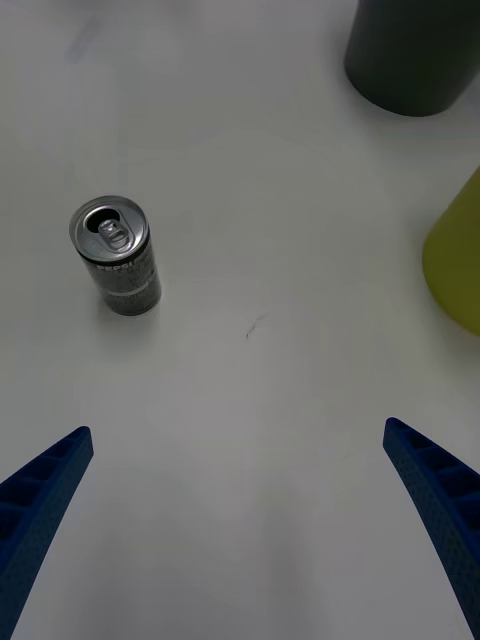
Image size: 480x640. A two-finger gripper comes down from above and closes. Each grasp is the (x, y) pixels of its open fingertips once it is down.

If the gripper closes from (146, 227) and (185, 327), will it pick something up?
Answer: No

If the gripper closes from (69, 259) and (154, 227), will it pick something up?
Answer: Yes

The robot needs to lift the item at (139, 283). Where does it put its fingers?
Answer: [[66, 264], [164, 237]]

